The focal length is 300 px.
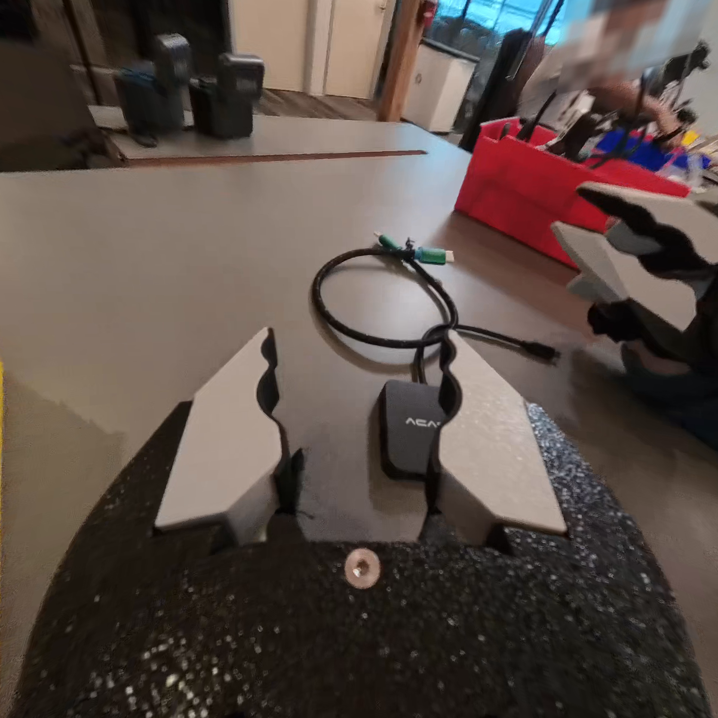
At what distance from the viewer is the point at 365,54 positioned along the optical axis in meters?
3.978

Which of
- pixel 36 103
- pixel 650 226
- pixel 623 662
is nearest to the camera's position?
pixel 623 662

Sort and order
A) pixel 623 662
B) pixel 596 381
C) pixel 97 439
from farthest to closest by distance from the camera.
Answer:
pixel 596 381 → pixel 97 439 → pixel 623 662

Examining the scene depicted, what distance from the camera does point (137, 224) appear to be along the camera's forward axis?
0.258 metres

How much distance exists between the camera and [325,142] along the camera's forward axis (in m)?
0.517

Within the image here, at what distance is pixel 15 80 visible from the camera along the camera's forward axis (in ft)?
0.990

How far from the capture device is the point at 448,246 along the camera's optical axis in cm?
37.1

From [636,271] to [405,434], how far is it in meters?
0.175

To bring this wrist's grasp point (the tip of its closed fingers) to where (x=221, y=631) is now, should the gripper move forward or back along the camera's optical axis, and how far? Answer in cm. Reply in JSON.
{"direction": "back", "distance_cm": 10.9}

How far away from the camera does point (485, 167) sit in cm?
39.3

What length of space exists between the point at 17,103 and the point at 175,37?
17.7 centimetres

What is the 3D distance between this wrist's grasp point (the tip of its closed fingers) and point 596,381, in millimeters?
242

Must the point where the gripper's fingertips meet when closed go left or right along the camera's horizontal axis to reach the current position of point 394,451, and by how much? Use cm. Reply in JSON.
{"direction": "right", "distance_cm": 1.9}

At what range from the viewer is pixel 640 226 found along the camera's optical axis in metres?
0.195

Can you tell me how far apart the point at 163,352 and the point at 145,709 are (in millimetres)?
182

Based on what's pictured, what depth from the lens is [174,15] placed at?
265.8cm

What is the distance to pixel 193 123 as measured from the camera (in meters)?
0.417

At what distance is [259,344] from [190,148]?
40.4cm

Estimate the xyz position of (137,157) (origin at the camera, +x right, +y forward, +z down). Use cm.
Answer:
(-24.2, 32.8, -21.9)

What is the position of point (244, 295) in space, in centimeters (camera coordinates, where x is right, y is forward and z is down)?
(-8.9, 23.4, -4.9)

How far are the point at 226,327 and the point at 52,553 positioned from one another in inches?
5.39

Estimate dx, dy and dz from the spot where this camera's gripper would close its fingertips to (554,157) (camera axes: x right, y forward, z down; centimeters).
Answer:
(22.5, 19.6, -21.7)

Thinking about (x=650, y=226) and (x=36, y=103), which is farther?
(x=36, y=103)

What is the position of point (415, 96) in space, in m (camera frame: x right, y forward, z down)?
(0.720, 3.826, -3.337)

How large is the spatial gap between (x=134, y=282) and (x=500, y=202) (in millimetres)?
431

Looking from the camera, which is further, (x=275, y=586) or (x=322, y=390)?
(x=322, y=390)
